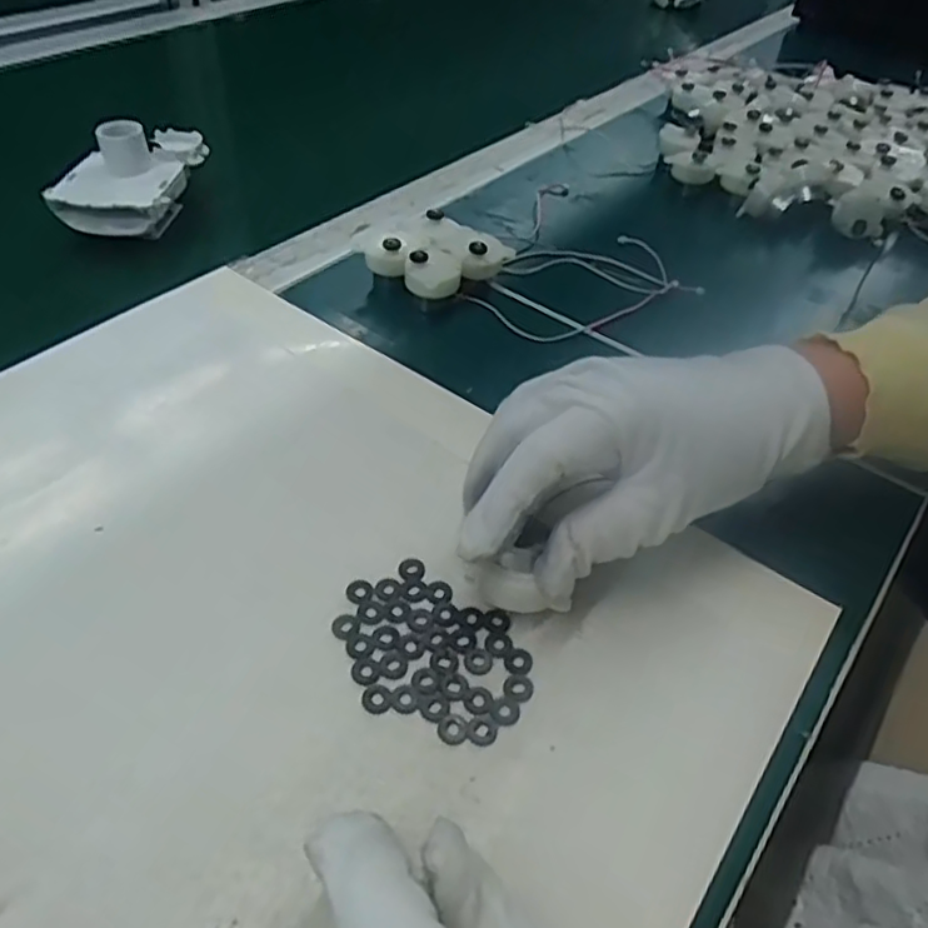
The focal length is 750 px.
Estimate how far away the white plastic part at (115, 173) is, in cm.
47.4
